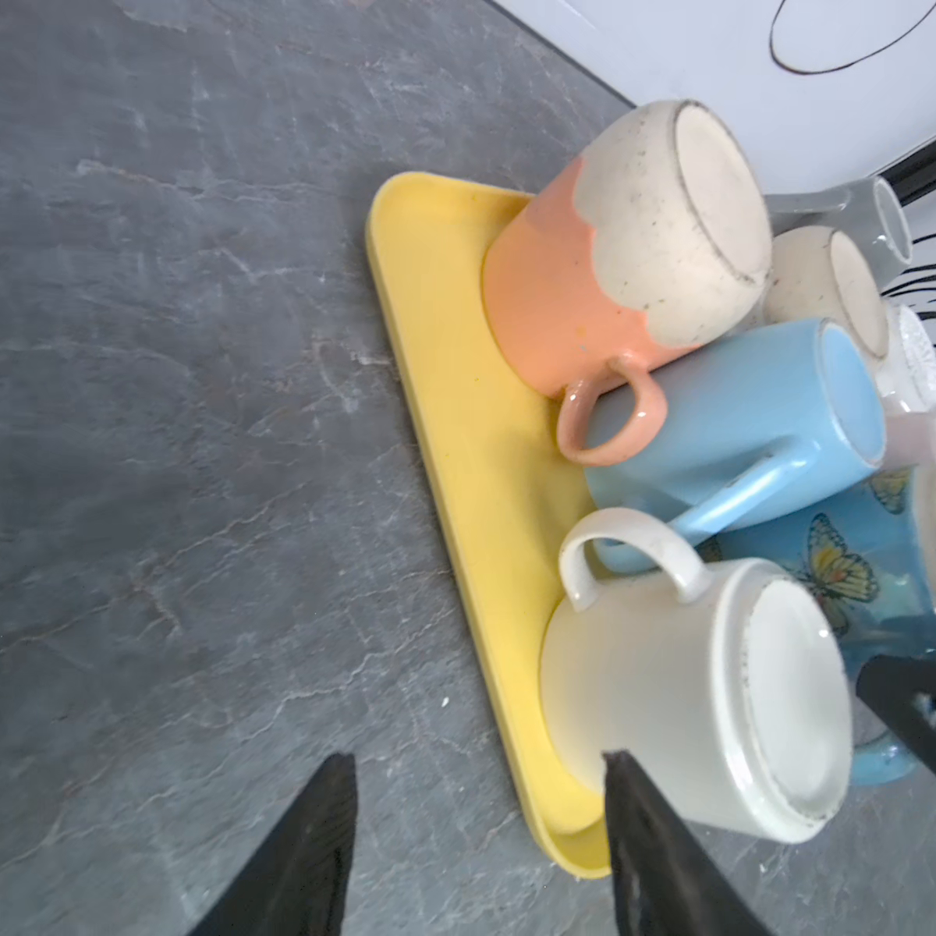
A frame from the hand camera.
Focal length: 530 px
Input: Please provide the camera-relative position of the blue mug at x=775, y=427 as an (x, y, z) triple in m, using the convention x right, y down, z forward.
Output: 0.107, -0.017, 0.191
